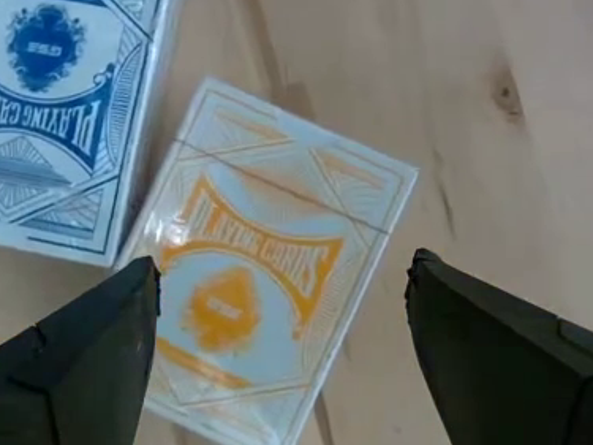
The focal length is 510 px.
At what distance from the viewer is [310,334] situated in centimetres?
14.3

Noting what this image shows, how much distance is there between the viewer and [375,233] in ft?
0.47

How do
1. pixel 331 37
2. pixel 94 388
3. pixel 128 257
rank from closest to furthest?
pixel 94 388 → pixel 128 257 → pixel 331 37

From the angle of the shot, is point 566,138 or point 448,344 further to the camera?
point 566,138

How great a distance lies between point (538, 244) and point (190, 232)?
4.22 inches

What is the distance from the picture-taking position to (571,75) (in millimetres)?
169

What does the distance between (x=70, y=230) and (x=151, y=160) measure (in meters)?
0.03

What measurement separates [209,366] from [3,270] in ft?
0.24

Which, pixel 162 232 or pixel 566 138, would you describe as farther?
pixel 566 138

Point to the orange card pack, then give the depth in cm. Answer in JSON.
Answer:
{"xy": [252, 265], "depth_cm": 14.2}

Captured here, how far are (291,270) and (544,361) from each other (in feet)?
0.27

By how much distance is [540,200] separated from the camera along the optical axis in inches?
6.61

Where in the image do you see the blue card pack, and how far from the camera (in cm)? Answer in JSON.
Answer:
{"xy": [37, 87], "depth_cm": 13.7}

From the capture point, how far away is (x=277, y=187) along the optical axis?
0.468ft

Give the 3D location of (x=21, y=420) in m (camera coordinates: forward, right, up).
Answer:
(0.051, -0.028, -0.020)

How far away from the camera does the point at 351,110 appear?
0.16 meters

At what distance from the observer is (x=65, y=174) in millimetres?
138

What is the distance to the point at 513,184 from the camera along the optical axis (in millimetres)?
167

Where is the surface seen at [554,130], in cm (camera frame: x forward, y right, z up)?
(16.8, 8.0, 2.9)
